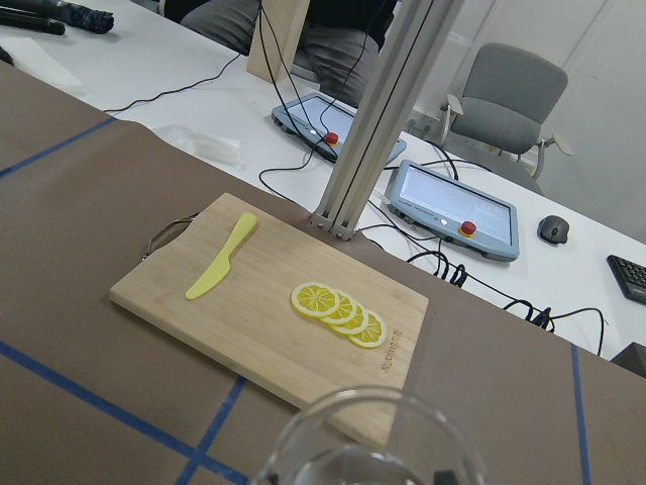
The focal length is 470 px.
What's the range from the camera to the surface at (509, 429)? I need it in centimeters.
54.8 centimeters

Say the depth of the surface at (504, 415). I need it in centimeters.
56.1 centimeters

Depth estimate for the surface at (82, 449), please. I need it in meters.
0.393 meters

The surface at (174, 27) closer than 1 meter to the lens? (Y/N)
N

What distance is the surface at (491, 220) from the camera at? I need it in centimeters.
104.6 centimeters

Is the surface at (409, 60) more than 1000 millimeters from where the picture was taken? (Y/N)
N

